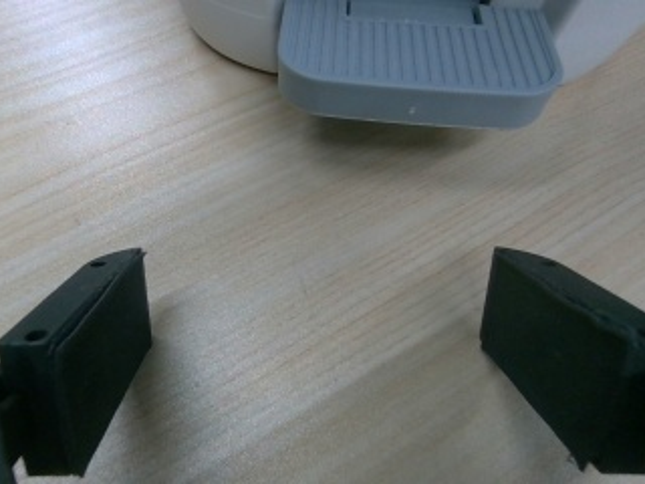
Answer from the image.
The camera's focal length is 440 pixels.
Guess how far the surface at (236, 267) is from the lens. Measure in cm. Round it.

12

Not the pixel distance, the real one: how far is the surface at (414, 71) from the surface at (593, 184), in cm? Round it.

8

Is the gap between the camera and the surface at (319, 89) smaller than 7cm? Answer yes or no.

no

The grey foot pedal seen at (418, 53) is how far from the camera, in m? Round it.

0.11

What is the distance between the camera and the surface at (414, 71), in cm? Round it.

10

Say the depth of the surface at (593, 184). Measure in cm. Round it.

14

